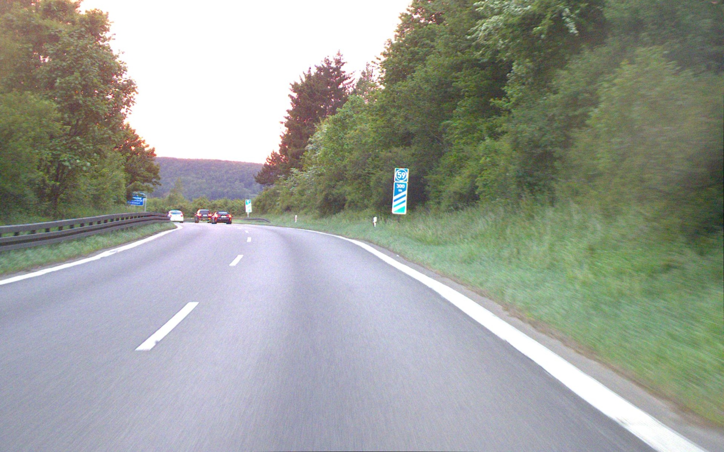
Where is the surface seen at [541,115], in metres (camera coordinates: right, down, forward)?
(5.28, -3.06, 37.53)

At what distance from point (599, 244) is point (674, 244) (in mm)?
1500

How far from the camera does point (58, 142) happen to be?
4366 centimetres

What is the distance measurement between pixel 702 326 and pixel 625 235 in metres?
10.1

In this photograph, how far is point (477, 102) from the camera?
59048 millimetres

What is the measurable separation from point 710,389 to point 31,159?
118ft

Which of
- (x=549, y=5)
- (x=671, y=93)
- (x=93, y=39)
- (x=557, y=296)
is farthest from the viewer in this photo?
(x=93, y=39)

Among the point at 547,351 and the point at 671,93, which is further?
the point at 671,93

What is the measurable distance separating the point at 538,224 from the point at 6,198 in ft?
71.3

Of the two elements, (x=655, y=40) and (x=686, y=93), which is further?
(x=655, y=40)

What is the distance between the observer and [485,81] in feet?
185

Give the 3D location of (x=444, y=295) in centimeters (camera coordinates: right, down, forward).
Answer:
(132, 115, 2018)

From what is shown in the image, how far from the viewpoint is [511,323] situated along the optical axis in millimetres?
16031

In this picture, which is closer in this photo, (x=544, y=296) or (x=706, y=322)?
(x=706, y=322)

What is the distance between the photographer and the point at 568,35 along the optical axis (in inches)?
1535

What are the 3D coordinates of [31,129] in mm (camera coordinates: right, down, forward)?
(-10836, -3026, 42737)

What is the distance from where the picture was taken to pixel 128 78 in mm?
58709

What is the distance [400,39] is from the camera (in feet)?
248

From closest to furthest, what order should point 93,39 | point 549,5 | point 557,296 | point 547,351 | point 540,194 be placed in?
point 547,351 < point 557,296 < point 540,194 < point 549,5 < point 93,39

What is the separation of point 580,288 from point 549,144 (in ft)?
67.4

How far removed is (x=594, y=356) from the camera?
12799mm

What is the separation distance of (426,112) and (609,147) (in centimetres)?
3567

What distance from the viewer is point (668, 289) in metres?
16.1
